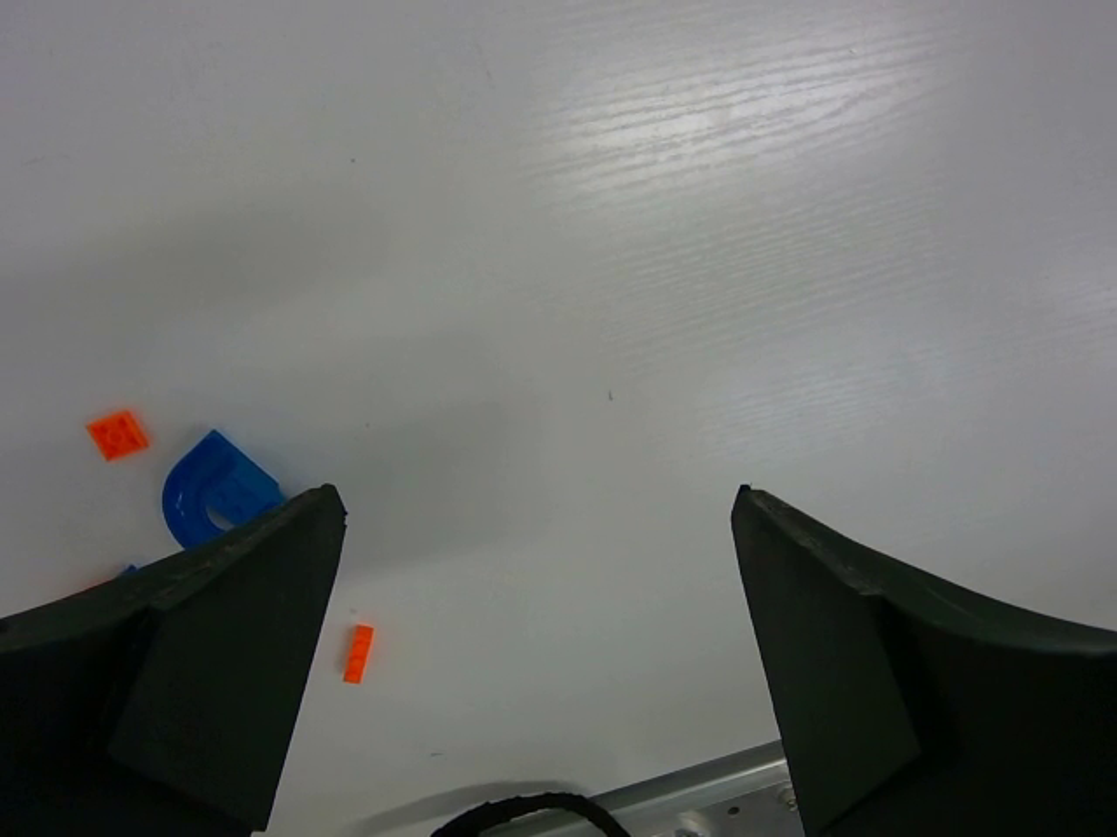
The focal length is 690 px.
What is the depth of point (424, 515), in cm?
28.9
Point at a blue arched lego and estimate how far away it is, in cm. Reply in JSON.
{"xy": [215, 478], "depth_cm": 26.0}
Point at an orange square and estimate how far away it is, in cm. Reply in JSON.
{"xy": [117, 435], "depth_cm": 26.1}
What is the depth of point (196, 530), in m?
0.265
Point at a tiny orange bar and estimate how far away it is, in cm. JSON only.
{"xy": [362, 635], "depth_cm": 29.9}
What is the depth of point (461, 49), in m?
0.239
